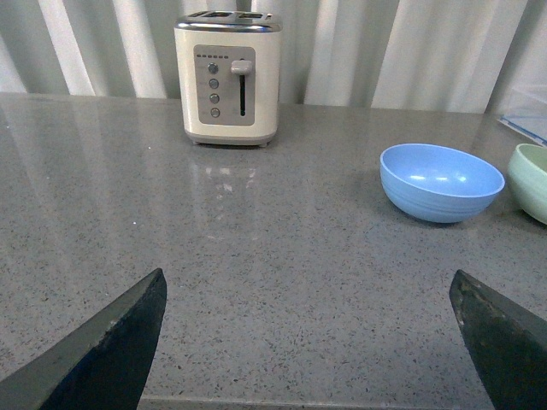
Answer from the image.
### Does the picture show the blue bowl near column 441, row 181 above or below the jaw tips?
above

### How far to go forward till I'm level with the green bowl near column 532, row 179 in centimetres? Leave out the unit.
25.5

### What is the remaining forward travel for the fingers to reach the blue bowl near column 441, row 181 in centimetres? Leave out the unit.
32.0

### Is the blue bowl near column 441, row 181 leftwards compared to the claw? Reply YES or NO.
NO

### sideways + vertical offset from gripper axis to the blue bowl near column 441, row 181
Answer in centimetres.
right by 20.9 / down by 11.8

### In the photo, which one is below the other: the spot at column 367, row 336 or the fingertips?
the spot at column 367, row 336

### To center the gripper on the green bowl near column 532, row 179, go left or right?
right

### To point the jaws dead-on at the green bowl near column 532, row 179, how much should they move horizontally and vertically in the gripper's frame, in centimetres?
right by 27.2 / down by 8.5

